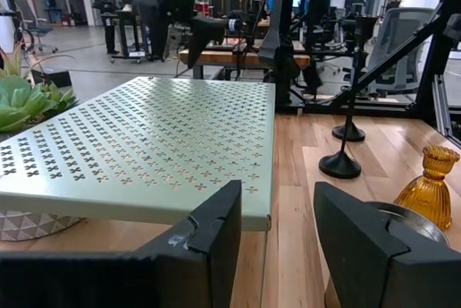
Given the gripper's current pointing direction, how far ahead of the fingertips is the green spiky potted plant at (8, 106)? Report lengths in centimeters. Approximately 18.4cm.
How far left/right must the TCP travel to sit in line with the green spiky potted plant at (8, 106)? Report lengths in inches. 10.0in to the left.
